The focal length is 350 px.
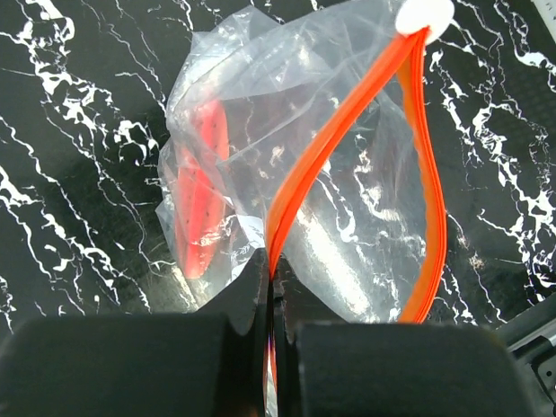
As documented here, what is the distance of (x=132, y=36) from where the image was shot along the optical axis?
0.341 m

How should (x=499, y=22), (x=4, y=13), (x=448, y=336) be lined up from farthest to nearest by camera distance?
(x=499, y=22)
(x=4, y=13)
(x=448, y=336)

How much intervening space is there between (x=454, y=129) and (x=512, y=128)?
0.063m

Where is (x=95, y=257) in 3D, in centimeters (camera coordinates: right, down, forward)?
(-18.4, 5.0, 35.1)

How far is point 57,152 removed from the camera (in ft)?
1.126

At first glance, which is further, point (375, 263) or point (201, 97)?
point (375, 263)

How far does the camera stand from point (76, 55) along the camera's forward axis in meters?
0.339

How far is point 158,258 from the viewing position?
0.355m

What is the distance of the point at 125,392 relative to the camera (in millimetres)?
30

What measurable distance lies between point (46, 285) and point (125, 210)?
0.365 feet

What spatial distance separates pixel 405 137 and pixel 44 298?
0.402 meters

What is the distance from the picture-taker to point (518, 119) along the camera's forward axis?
14.44 inches

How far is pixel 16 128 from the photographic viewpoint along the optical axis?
0.340 metres

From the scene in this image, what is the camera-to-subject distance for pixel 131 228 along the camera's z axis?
13.83 inches

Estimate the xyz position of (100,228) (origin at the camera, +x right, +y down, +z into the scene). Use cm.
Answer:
(-17.9, 2.0, 35.0)

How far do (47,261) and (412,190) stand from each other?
0.380 metres

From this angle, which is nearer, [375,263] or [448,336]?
[448,336]

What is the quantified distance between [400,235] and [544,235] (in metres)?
0.161

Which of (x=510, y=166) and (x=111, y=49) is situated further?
(x=510, y=166)

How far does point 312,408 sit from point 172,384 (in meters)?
0.012

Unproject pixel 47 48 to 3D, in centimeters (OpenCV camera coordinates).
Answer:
(-22.4, -15.5, 33.8)

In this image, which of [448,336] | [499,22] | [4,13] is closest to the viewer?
[448,336]

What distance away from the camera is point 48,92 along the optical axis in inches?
13.38
